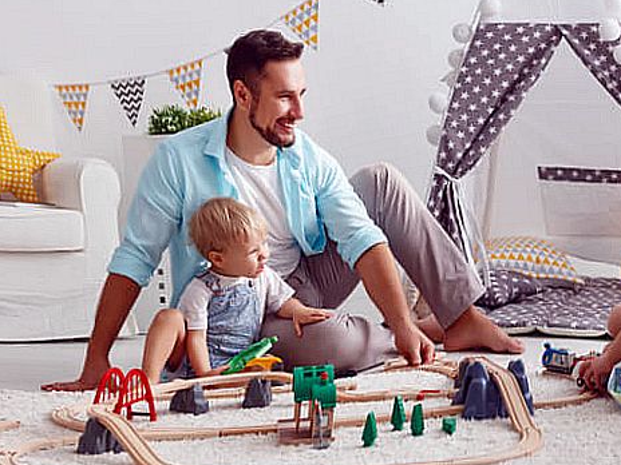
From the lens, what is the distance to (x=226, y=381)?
2164 mm

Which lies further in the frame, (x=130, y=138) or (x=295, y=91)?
(x=130, y=138)

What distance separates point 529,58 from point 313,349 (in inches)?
53.2

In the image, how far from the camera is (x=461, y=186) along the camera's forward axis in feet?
11.2

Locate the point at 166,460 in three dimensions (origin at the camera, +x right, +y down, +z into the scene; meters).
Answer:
(-0.20, 0.32, 1.76)

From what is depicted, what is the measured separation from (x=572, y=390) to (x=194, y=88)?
188 centimetres

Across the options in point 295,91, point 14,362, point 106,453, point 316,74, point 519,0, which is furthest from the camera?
point 316,74

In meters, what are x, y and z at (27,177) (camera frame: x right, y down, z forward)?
(-0.77, -0.15, 3.39)

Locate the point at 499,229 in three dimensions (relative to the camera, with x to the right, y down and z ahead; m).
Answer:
(0.58, -0.01, 3.82)

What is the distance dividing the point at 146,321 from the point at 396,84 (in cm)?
130

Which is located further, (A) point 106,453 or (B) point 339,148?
(B) point 339,148

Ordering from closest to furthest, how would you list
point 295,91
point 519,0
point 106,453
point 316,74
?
point 106,453 → point 295,91 → point 519,0 → point 316,74

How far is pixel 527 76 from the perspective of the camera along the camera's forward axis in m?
3.38

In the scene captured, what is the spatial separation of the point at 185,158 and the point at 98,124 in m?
1.71

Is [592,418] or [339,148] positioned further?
[339,148]

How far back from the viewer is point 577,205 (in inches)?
145

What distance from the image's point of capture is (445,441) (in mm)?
1860

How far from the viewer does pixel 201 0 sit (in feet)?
13.4

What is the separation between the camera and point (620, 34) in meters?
3.31

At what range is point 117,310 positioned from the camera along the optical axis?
7.38 feet

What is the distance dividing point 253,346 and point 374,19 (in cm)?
211

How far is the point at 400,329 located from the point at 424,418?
0.38 m

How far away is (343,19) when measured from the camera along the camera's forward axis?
4155 millimetres
